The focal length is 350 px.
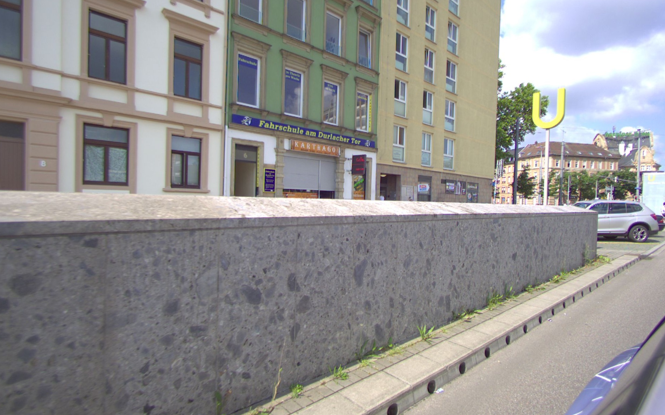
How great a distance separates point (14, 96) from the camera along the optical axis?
9.50 metres

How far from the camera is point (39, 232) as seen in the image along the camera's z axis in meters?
1.56

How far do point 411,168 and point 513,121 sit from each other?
29.3 m

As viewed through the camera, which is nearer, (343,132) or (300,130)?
(300,130)

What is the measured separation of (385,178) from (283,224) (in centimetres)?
2090

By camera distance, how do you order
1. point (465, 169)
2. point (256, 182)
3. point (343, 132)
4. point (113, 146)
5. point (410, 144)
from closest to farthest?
point (113, 146) < point (256, 182) < point (343, 132) < point (410, 144) < point (465, 169)

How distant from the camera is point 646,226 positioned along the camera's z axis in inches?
552

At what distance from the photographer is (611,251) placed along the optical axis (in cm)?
1020

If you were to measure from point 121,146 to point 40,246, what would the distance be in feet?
38.6

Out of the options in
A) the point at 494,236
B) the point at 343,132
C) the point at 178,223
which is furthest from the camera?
the point at 343,132

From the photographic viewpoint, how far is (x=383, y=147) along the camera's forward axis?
20124mm

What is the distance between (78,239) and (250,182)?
14.5 m

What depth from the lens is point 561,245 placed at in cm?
672

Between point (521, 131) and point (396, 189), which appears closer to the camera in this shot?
point (396, 189)

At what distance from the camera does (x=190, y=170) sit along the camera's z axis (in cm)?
1334

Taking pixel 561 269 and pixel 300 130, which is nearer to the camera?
pixel 561 269

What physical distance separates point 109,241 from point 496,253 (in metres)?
4.57

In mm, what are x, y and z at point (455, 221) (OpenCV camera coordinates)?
(1442, 154, 4072)

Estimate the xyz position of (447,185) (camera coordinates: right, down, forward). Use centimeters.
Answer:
(831, -153, 2513)

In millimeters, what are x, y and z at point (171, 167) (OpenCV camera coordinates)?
(-5957, -1423, 12725)

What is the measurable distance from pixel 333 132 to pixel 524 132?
39.6 m

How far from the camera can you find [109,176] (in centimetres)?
1148

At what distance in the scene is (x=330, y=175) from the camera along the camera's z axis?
18.0 metres
